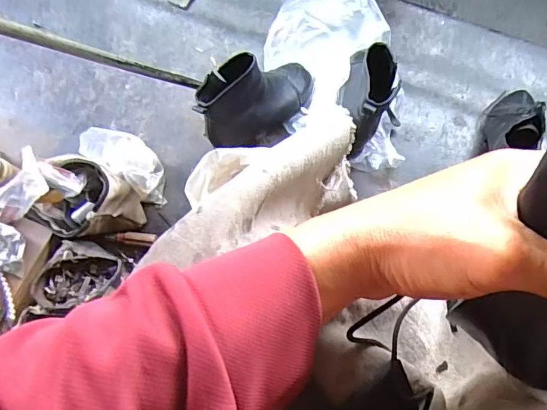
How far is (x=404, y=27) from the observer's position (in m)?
0.806

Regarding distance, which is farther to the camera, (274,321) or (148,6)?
(148,6)

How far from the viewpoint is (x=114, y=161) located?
0.691 metres

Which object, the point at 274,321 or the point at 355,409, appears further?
the point at 355,409

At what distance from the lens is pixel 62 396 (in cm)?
16.1

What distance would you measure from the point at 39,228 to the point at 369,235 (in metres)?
0.578

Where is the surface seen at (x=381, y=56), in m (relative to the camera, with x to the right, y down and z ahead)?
(0.154, -0.210, 0.635)

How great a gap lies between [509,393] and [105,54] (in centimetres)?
51.9

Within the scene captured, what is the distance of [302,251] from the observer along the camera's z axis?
0.197 metres

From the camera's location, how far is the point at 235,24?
0.816m

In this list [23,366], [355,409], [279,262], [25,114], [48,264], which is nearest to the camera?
[23,366]

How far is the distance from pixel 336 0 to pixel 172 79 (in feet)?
1.008

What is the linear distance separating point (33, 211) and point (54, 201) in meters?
0.037

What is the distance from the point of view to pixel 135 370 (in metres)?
0.168

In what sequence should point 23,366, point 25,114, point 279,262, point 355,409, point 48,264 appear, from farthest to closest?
point 25,114, point 48,264, point 355,409, point 279,262, point 23,366

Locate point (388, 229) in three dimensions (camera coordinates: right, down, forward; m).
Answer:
(0.050, 0.011, 0.195)

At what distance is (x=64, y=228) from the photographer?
0.658m

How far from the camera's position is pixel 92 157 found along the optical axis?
2.203 ft

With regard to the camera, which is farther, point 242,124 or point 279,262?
point 242,124

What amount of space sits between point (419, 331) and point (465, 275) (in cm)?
15.4

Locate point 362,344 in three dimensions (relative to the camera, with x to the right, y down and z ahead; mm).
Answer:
(56, 86, 278)

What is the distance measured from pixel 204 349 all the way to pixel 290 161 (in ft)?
0.541

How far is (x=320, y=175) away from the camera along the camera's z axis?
361mm
